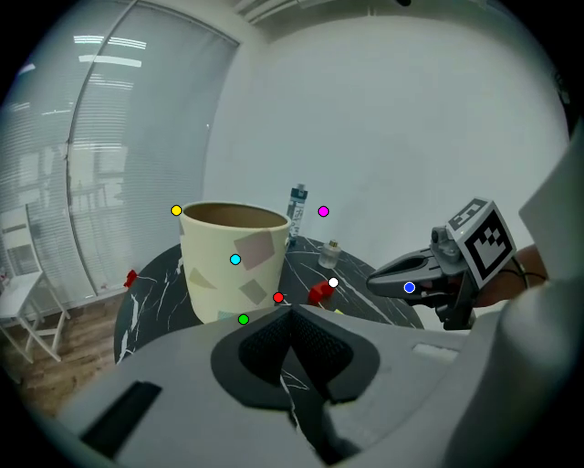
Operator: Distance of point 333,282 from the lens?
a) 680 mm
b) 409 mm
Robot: b
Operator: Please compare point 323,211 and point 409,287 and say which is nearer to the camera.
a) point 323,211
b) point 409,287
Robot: b
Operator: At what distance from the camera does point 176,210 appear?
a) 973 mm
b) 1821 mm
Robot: a
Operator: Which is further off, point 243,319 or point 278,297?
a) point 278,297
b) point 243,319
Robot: a
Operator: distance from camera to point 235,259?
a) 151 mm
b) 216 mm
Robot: a
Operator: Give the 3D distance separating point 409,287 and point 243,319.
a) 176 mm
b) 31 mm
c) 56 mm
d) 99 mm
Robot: a
